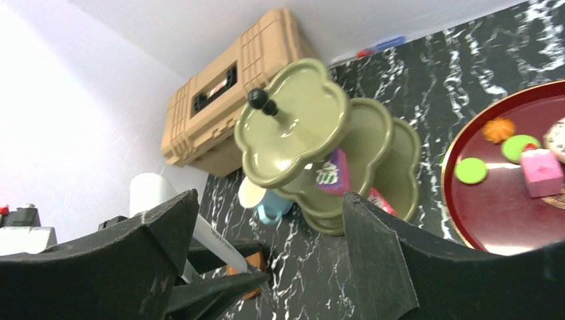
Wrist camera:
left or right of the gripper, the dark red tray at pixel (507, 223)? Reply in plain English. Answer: The lateral correction needed for the dark red tray at pixel (507, 223) is to the right.
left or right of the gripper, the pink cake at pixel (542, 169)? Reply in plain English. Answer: The lateral correction needed for the pink cake at pixel (542, 169) is to the right.
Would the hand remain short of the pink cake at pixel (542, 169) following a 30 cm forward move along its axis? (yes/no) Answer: No
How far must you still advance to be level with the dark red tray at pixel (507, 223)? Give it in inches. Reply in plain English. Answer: To be level with the dark red tray at pixel (507, 223), the gripper must still advance 4.4 in.
